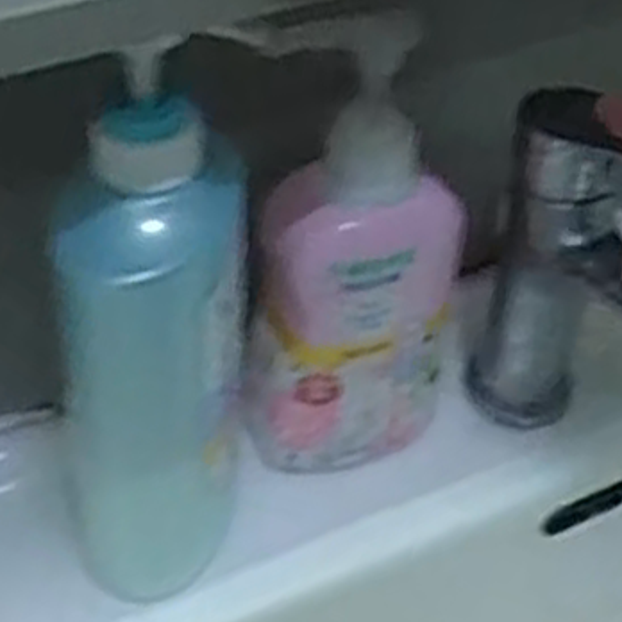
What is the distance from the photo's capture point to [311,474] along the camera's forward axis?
57.8cm

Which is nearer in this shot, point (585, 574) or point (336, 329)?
point (336, 329)

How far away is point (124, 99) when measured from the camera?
410 millimetres

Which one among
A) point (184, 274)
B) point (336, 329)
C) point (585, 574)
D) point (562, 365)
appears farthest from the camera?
point (585, 574)

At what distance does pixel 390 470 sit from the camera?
1.966 feet

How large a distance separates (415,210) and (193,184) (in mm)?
116

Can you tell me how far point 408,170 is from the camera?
1.678 ft

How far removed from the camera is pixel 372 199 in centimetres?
50.2

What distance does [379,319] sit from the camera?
1.750ft

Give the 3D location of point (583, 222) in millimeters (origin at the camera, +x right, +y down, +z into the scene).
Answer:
(113, -37, 529)

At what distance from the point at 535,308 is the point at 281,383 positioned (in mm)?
122

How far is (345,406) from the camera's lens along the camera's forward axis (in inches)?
22.18

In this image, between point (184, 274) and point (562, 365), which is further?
point (562, 365)

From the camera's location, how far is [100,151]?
1.363ft

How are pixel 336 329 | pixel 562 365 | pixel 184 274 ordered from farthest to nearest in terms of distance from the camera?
pixel 562 365 > pixel 336 329 > pixel 184 274

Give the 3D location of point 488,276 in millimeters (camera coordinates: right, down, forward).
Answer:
(91, -18, 655)

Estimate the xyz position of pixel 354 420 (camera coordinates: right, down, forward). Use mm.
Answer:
(19, 48, 570)

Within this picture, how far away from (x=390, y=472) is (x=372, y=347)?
8.2cm

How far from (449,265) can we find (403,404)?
7.6 centimetres

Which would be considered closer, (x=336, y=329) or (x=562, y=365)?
(x=336, y=329)

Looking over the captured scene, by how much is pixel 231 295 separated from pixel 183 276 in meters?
0.050

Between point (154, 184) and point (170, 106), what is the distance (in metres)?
0.026

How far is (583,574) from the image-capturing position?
696 mm
